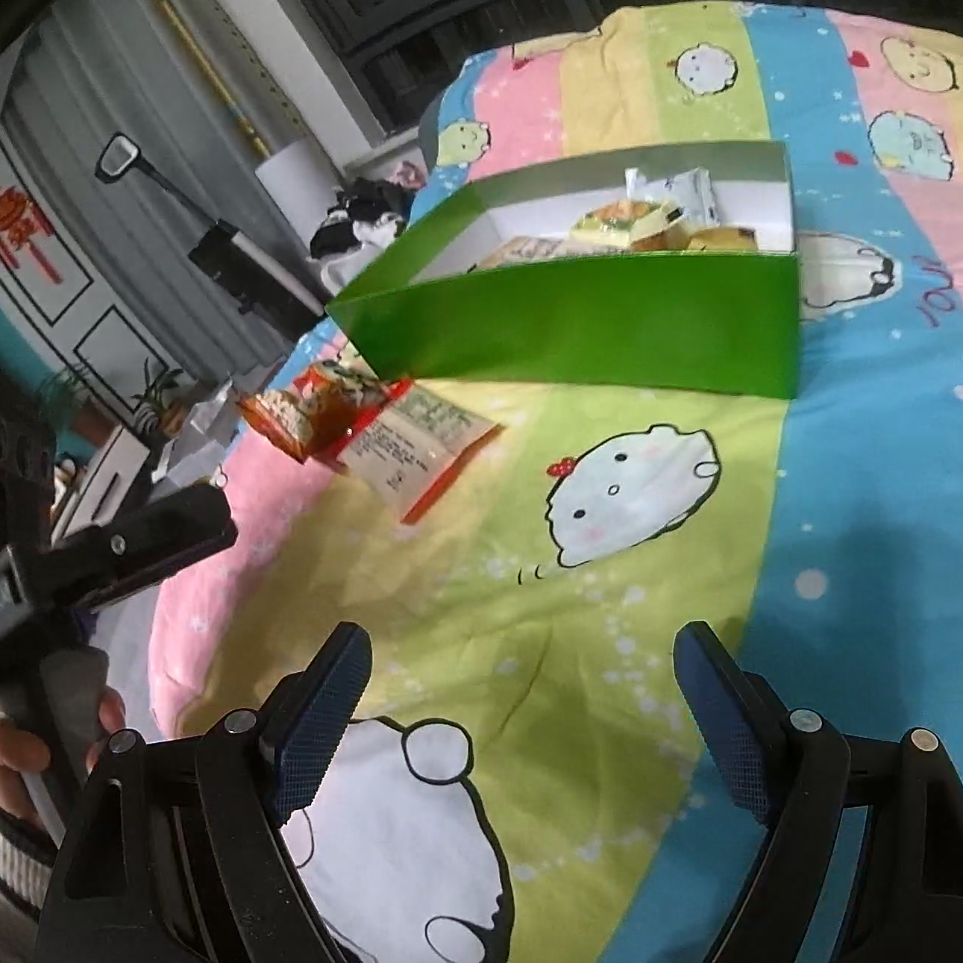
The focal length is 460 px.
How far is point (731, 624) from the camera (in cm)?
13.8
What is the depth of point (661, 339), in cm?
18.5
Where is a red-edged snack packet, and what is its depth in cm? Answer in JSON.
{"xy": [310, 415], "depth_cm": 25.8}
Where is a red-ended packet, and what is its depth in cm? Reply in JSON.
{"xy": [409, 446], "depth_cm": 24.3}
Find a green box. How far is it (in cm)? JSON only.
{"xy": [691, 321], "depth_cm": 16.8}
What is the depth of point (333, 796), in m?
0.14
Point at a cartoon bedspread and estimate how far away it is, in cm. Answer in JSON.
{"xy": [902, 544], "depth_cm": 12.3}
